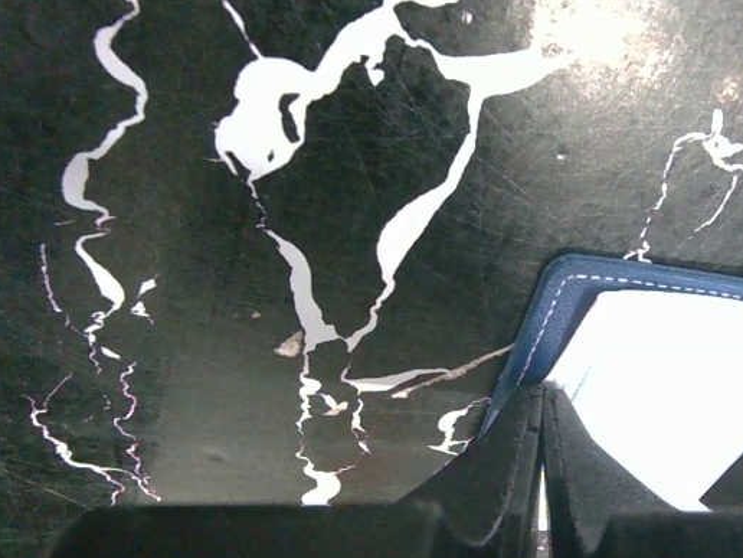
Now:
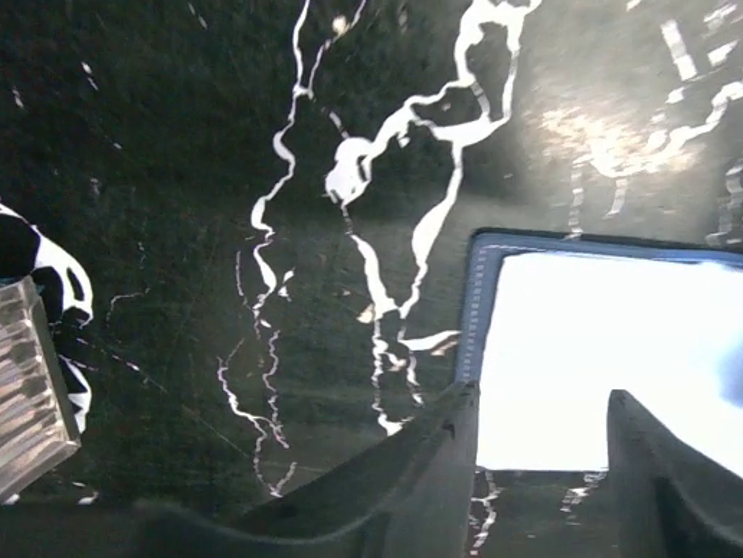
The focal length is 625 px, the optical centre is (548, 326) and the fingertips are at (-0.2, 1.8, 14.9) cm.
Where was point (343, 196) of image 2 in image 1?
[251, 165]
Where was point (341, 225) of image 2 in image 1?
[247, 213]
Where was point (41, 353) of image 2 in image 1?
out of view
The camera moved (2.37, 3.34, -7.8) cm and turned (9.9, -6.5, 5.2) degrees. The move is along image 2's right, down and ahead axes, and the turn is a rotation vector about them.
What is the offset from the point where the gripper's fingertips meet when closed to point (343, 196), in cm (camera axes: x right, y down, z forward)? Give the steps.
Same point in image 1: (251, 165)
Lens distortion: small
With the camera's turn undone = (251, 165) rotated by (-9.9, 6.5, -5.2) degrees = (332, 303)
Shift in y = 303 - 196 = 107 px
Pixels from centre = 303 - 326 = -23 px
Depth = (focal length × move down - pixels from centre × move ahead) / shift = (625 × 3.34 - (-23) × (-7.8)) / 107 = (2087.5 - 179.4) / 107 = 1908.1 / 107 = 17.8 cm
Right of the camera = (x - centre x) × depth / focal length = (343 - 548) × 17.8 / 625 = -5.8 cm
Down from the camera = (y - centre y) × depth / focal length = (196 - 326) × 17.8 / 625 = -3.7 cm
Offset = (right, down, depth) - fingertips = (-5.8, -3.7, 17.8) - (-0.2, 1.8, 14.9) = (-5.6, -5.5, 2.9) cm
Would closing now pinch that exact spot? no
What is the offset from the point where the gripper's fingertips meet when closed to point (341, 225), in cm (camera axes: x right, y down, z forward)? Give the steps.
Same point in image 1: (247, 213)
Lens distortion: small
With the camera's turn undone = (247, 213) rotated by (-9.9, 6.5, -5.2) degrees = (330, 348)
Shift in y = 348 - 225 = 123 px
Pixels from centre = 348 - 326 = 22 px
Depth = (focal length × move down - pixels from centre × move ahead) / shift = (625 × 3.34 - 22 × (-7.8)) / 123 = (2087.5 - (-171.6)) / 123 = 2259.1 / 123 = 18.4 cm
Right of the camera = (x - centre x) × depth / focal length = (341 - 548) × 18.4 / 625 = -6.1 cm
Down from the camera = (y - centre y) × depth / focal length = (225 - 326) × 18.4 / 625 = -3.0 cm
Offset = (right, down, depth) - fingertips = (-6.1, -3.0, 18.4) - (-0.2, 1.8, 14.9) = (-5.9, -4.8, 3.5) cm
Would closing now pinch that exact spot? no
